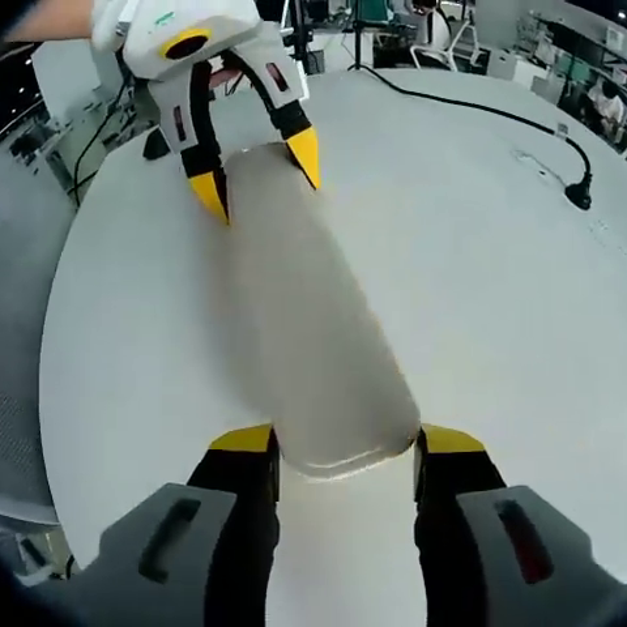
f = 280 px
Not the length, the width: how wide is the case (cm)?

Maybe 5 centimeters.

What's the depth to the case (cm)?

It's roughly 12 centimeters from the lens.

